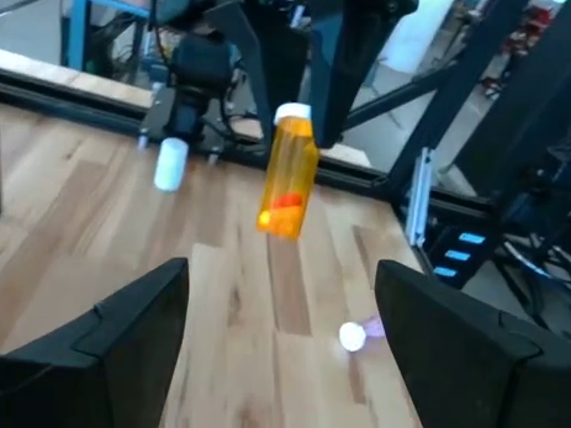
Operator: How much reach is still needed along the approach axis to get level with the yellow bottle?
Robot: roughly 6.7 centimeters
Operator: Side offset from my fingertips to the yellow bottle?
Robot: right 0.5 centimeters
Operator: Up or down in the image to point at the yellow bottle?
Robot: up
